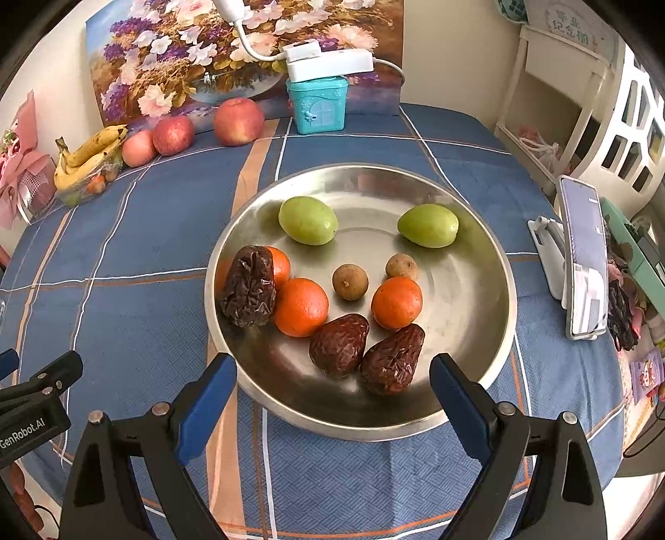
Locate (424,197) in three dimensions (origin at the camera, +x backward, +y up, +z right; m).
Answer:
(-0.221, 0.084, 0.088)

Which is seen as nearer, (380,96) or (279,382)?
(279,382)

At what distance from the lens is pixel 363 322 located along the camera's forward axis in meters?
0.162

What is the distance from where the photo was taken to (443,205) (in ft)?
0.698

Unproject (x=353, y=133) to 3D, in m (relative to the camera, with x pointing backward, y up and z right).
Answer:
(-0.318, 0.217, 0.032)

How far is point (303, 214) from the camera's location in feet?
0.638

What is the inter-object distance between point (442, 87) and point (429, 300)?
0.472 metres

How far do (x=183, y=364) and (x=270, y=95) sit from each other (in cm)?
40.7

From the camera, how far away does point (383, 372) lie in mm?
135

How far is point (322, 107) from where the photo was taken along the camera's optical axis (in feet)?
0.944

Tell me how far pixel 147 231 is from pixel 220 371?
9.65 inches

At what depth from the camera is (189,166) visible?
29.0cm

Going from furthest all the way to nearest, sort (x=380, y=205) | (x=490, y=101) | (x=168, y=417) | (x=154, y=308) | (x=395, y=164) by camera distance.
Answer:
(x=490, y=101)
(x=395, y=164)
(x=380, y=205)
(x=154, y=308)
(x=168, y=417)

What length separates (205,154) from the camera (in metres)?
0.304

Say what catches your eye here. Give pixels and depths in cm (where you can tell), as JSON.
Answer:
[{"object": "counter", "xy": [137, 233], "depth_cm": 23.5}, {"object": "flower painting", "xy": [200, 54]}]

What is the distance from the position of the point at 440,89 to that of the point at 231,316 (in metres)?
0.549

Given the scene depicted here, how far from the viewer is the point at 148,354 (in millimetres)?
168

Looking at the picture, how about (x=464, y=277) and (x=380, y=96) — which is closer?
(x=464, y=277)
